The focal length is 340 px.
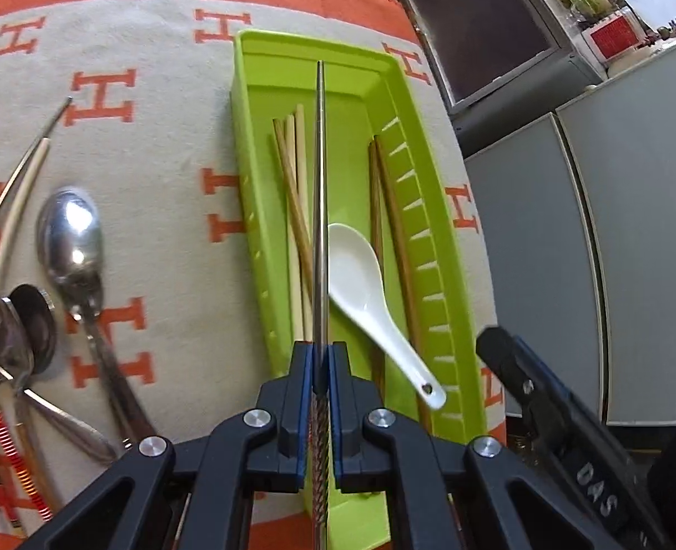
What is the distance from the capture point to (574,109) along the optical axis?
435 mm

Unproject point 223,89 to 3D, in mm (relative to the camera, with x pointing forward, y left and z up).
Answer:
(192, 75, 122)

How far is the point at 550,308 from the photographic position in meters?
0.516

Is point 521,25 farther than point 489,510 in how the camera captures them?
Yes

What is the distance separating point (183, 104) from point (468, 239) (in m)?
0.238

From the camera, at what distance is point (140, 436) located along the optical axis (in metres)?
0.138

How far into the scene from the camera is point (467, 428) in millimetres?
198

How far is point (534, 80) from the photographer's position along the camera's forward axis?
483mm

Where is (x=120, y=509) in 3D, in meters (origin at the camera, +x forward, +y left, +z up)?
(0.049, 0.046, -0.051)

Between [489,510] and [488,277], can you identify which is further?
[488,277]

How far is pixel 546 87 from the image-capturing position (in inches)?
19.12

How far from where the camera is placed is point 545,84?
478 mm

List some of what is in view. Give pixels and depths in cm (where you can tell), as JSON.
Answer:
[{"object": "green tray", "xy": [253, 176], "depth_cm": 14.5}, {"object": "metal chopstick", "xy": [319, 197]}, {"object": "white ceramic spoon", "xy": [363, 291], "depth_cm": 20.6}]

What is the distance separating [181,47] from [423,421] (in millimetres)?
310

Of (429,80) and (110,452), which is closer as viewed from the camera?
(110,452)

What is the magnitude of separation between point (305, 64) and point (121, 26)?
14.5 cm

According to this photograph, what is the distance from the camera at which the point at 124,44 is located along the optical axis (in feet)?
0.527

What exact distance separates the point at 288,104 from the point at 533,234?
514mm
